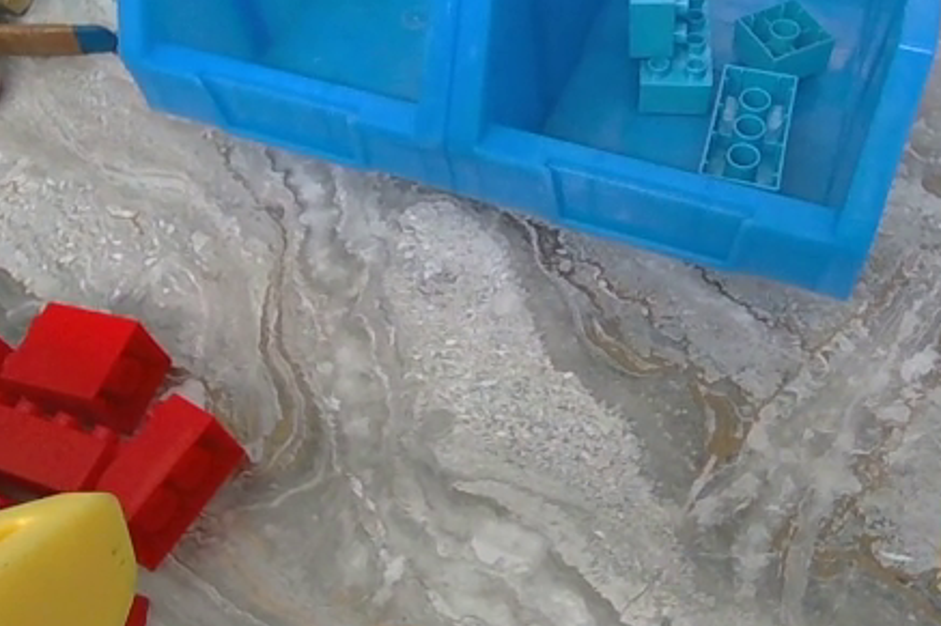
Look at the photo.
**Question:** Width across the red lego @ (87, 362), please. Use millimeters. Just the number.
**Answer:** 34

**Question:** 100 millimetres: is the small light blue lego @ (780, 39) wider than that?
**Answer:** Nope.

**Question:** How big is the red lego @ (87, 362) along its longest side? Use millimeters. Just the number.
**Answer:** 49

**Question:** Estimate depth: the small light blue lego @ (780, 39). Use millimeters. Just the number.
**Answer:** 375

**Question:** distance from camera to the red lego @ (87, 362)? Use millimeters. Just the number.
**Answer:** 292

